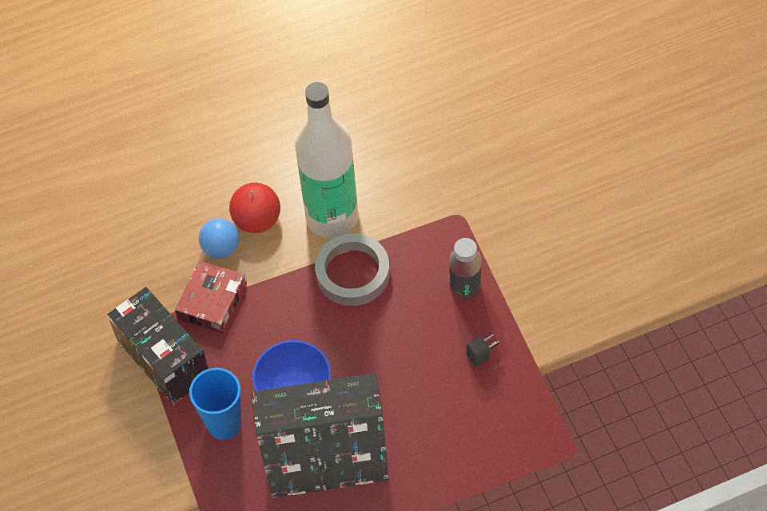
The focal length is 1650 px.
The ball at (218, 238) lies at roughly 230 centimetres from the camera.
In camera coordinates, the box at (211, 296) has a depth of 228 centimetres.
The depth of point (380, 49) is 252 centimetres.
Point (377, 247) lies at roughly 232 centimetres from the camera.
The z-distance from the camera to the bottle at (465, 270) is 223 centimetres.
